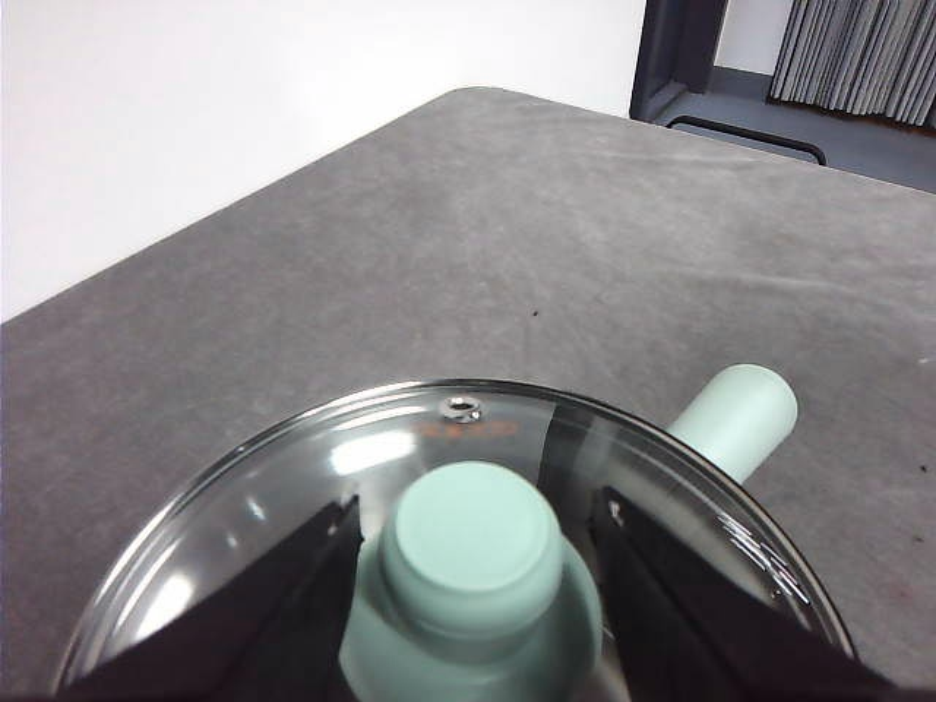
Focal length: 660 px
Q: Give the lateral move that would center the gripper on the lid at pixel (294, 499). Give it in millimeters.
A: left: 50 mm
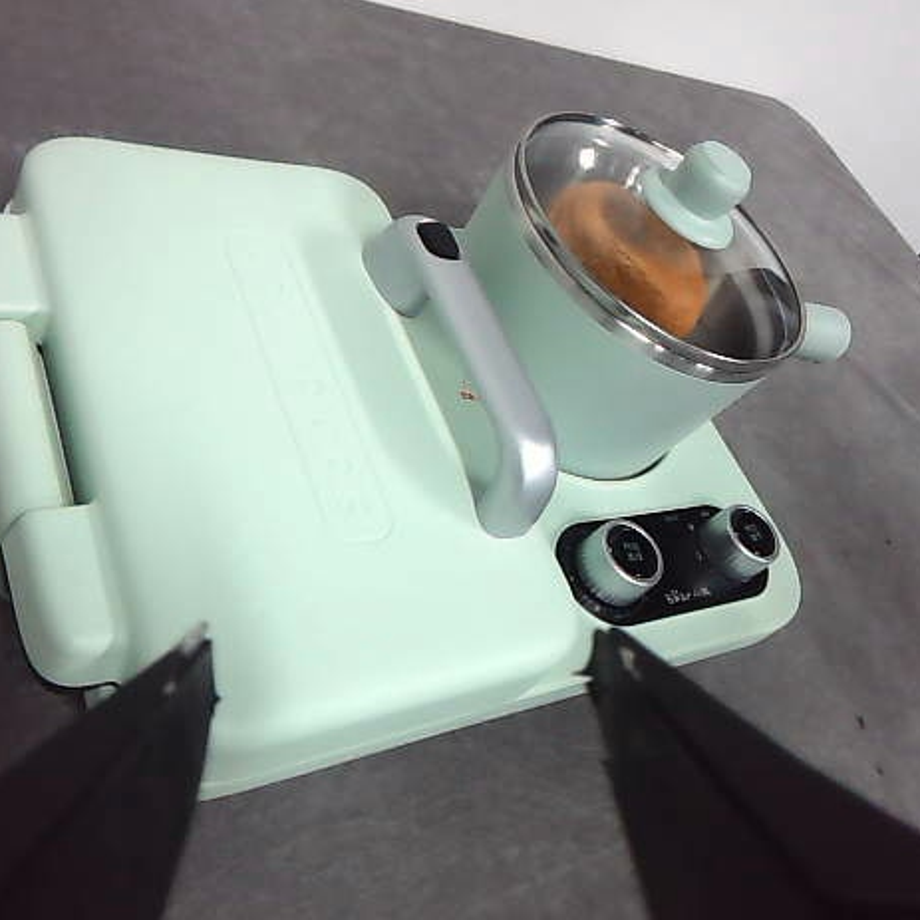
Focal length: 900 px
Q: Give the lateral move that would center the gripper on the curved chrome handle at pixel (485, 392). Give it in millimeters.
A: right: 28 mm
